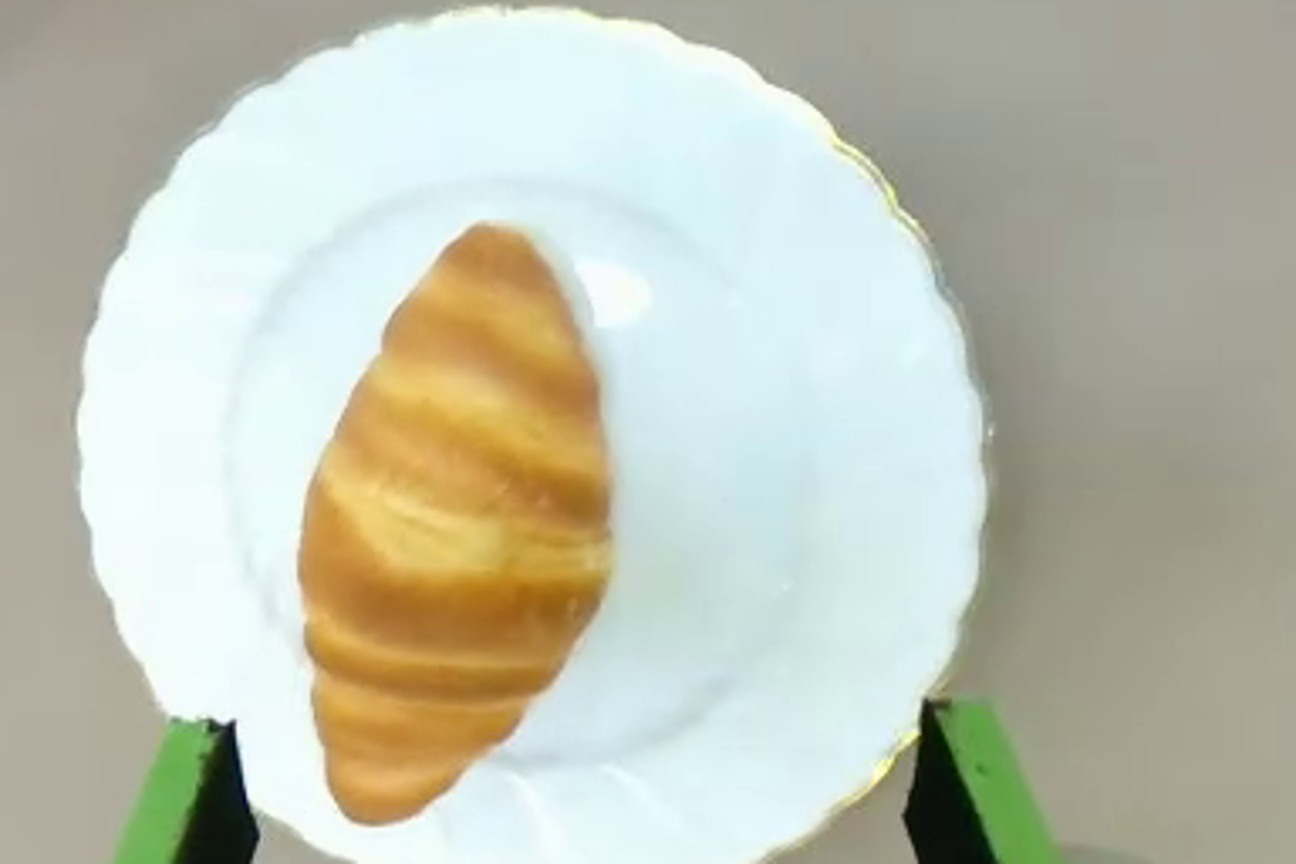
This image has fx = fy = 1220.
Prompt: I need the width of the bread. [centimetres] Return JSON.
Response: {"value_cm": 6.6}

